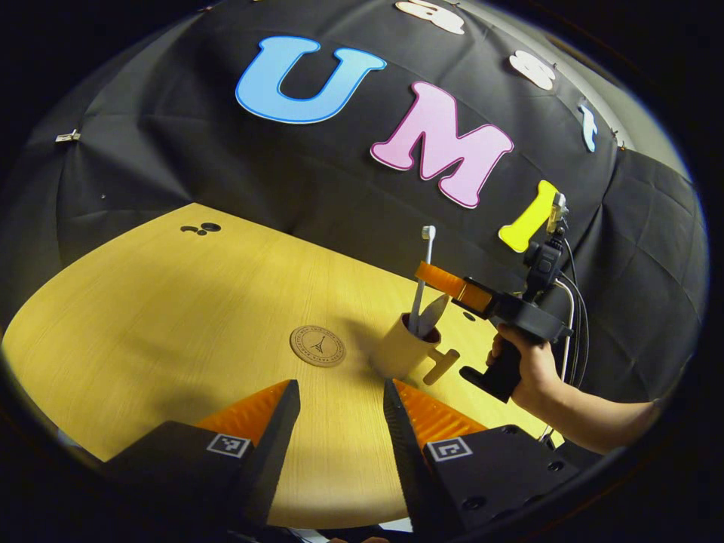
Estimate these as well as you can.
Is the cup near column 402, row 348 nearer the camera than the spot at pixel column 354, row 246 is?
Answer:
yes
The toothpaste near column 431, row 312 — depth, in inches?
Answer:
13.3in
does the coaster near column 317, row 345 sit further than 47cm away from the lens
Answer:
no
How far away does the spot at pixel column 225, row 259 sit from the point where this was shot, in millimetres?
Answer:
431mm
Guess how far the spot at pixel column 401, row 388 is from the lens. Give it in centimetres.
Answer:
12.8cm
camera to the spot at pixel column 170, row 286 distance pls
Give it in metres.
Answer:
0.284m
